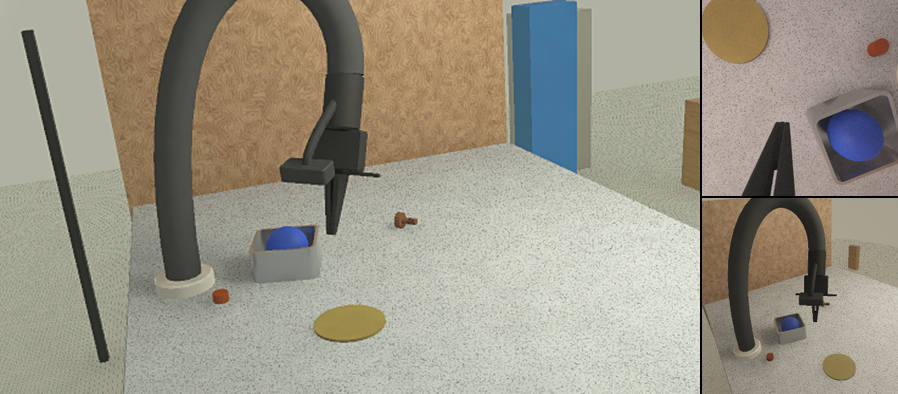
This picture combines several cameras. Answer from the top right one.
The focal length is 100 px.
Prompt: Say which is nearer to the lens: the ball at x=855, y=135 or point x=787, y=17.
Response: Closer: the ball at x=855, y=135

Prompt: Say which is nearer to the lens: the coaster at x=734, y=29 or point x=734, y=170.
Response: Closer: the coaster at x=734, y=29

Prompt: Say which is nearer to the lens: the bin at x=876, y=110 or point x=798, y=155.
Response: Closer: the bin at x=876, y=110

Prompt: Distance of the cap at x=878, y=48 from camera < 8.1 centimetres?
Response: No.

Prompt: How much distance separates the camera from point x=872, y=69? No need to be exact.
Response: Depth: 18 centimetres.

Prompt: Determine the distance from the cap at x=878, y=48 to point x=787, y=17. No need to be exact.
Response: 14 centimetres

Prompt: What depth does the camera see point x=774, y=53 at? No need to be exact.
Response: 16 centimetres from the camera.

